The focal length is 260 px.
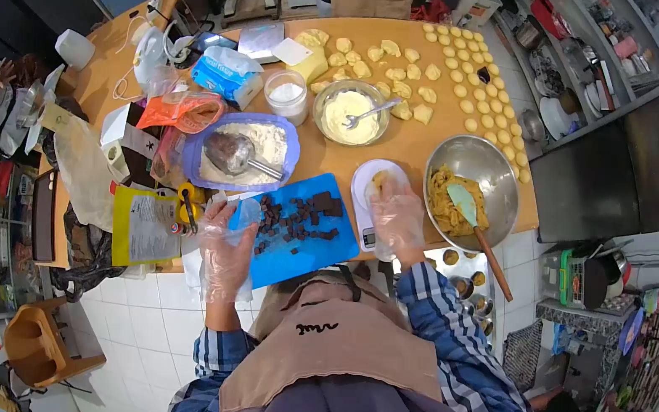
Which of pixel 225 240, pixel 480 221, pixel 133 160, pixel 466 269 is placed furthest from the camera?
pixel 466 269

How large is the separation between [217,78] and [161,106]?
19.6cm

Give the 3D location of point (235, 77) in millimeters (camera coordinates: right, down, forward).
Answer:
(-222, -305, 531)

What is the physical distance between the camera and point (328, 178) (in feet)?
1.950

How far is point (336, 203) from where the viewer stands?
581 millimetres

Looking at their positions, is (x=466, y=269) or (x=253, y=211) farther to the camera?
(x=466, y=269)

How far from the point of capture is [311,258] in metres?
0.557

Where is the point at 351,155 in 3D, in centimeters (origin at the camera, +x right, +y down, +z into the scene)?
(5.3, -12.0, 60.3)

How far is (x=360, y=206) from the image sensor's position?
56.5 centimetres

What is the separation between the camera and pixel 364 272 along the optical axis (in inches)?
49.75

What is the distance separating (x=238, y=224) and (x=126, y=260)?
0.895 feet

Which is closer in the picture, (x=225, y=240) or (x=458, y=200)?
(x=225, y=240)

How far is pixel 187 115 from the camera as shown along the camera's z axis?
17.19 inches

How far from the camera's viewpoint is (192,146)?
53.2 cm

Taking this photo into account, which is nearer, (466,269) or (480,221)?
(480,221)

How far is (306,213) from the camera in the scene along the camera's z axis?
1.872ft

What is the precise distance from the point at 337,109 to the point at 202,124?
31.2cm

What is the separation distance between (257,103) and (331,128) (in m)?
0.216

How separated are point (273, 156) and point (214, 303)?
0.330 metres

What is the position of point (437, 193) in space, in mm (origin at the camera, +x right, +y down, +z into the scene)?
(258, -29, 583)

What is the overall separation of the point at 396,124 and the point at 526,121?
1.435 m

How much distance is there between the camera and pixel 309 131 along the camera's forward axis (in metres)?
0.618

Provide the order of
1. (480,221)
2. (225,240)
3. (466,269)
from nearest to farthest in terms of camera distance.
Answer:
1. (225,240)
2. (480,221)
3. (466,269)
